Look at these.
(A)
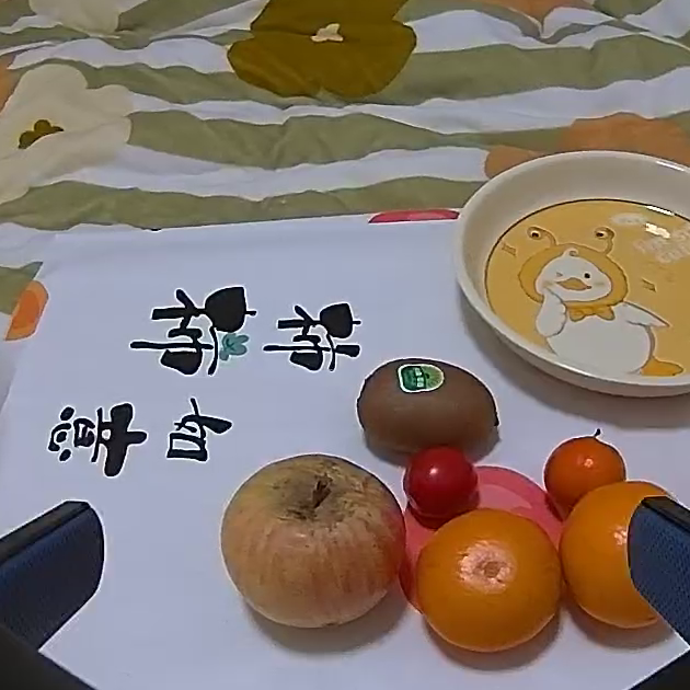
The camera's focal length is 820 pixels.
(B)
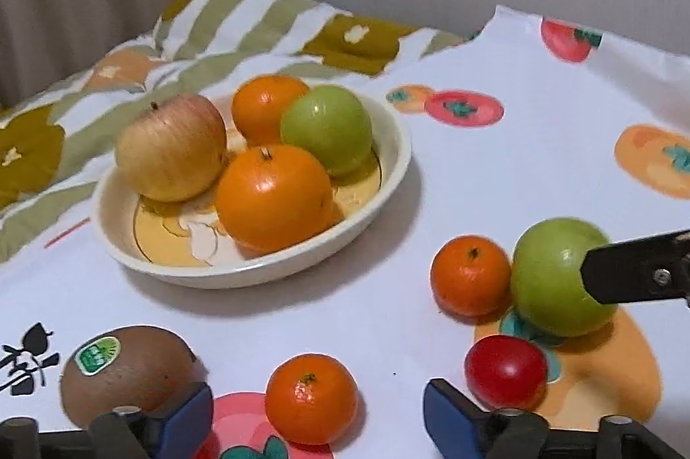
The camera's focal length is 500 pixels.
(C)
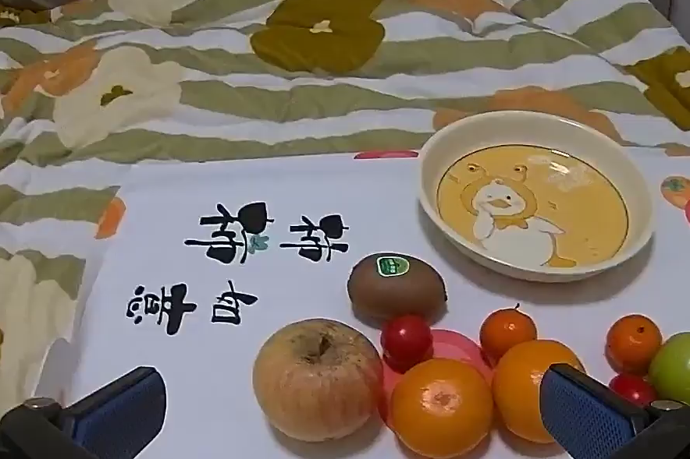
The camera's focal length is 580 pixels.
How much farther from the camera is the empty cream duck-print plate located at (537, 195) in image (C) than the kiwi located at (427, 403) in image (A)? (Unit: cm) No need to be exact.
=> 10 cm
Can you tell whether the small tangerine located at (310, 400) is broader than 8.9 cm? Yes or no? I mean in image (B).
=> No
